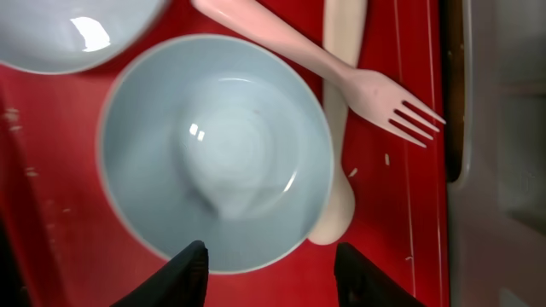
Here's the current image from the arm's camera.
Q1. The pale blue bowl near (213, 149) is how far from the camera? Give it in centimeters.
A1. 18.3 centimeters

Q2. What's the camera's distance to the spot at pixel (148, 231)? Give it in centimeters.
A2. 15.9 centimeters

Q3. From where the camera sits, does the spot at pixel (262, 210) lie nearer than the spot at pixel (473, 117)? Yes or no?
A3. No

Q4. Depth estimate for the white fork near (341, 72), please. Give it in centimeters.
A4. 15.4 centimeters

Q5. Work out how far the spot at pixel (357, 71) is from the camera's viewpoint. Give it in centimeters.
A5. 15.3 centimeters

